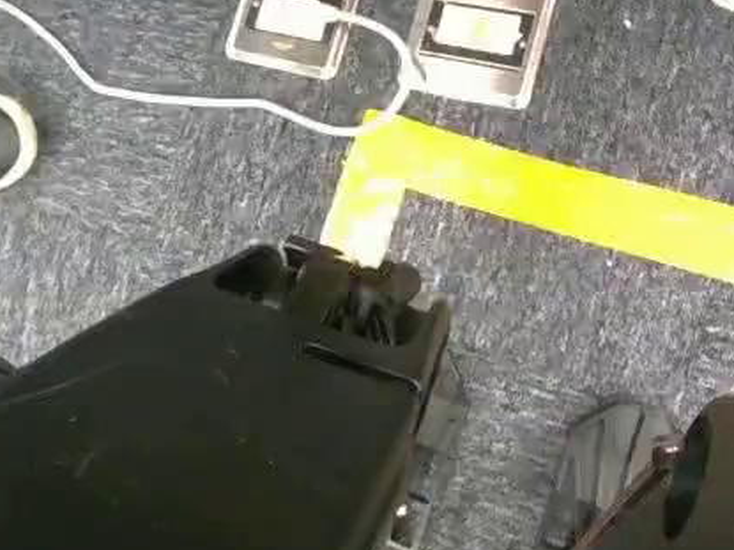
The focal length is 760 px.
How far away from the viewer does the spot at column 474, row 351 sit?
A) 10.1 in B) 14.4 in C) 20.5 in D) 29.1 in
D

I'd like the distance from the camera to the spot at column 119, row 237.
A) 32.3 in B) 124.3 in C) 63.4 in D) 243.9 in
A

Depth of the spot at column 536, row 439 from the viewer?
A) 28.6 in B) 17.4 in
A

